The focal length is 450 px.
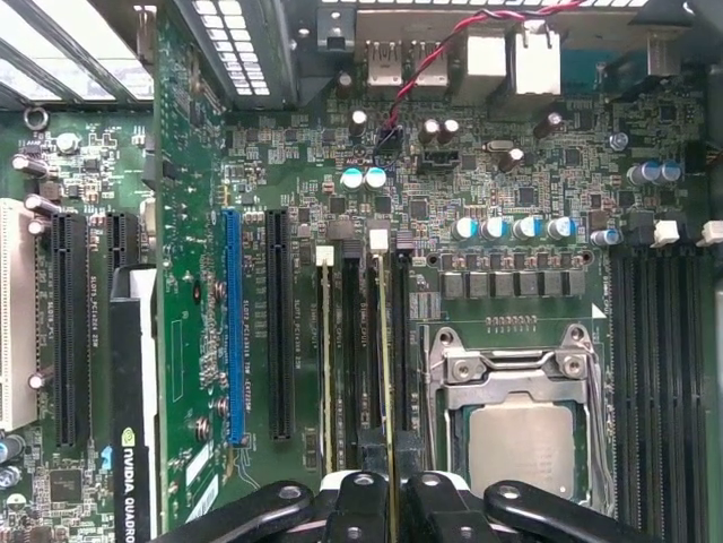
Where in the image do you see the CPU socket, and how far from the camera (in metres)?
(520,420), 0.180 metres

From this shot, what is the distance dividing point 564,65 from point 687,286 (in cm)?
10.7

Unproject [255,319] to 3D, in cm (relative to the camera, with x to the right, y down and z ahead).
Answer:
(-4.2, 1.7, 18.1)

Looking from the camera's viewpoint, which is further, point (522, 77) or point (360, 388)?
point (360, 388)

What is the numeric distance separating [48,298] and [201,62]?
0.370ft

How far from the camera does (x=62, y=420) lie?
169mm

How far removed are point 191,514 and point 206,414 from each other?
0.028 meters

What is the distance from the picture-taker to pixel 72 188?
17.7 centimetres

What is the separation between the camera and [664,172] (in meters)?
0.183

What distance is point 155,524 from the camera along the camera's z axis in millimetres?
111

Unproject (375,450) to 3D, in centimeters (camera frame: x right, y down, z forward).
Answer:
(0.5, 5.4, 13.9)

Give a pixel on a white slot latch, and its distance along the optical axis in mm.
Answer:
(379, 238), 166 mm

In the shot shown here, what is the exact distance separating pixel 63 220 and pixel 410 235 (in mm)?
133

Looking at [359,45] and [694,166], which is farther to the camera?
[694,166]

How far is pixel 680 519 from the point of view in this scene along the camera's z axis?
0.187m

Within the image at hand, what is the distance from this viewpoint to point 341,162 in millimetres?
184

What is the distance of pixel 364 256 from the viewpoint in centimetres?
17.8

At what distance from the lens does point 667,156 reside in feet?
0.630
